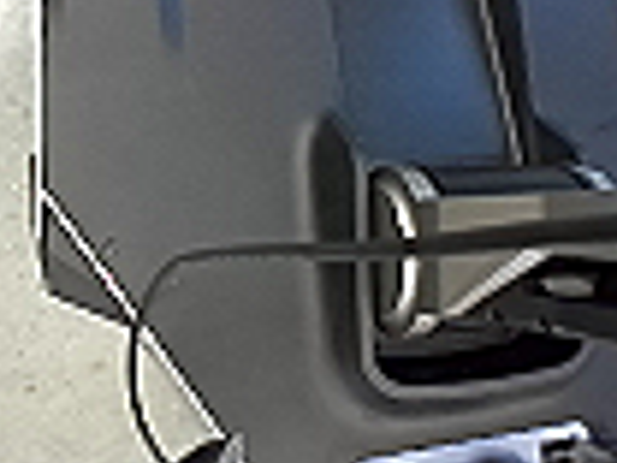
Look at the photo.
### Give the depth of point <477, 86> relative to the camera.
518 mm.

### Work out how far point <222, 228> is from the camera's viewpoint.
399 mm.

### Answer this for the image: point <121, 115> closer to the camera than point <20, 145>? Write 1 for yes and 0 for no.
1

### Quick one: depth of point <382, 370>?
418 mm.

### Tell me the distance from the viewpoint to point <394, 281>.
365 mm.

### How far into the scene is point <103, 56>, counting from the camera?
391 mm.

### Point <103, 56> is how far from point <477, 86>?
339 mm.

